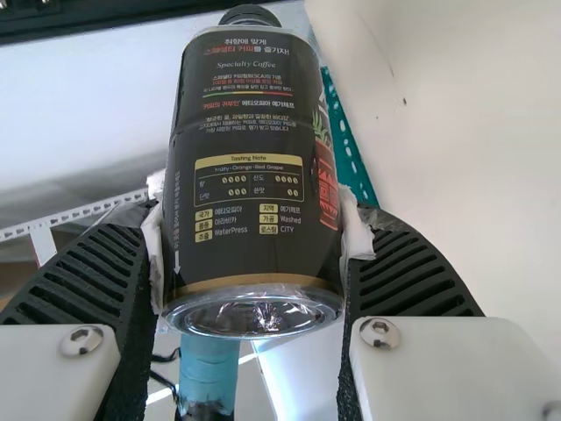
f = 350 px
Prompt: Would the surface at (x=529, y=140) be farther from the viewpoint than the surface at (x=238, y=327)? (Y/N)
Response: Y

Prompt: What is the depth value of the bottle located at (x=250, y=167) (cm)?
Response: 9.7 centimeters

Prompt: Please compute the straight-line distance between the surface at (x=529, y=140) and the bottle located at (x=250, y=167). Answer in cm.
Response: 25.0 centimeters

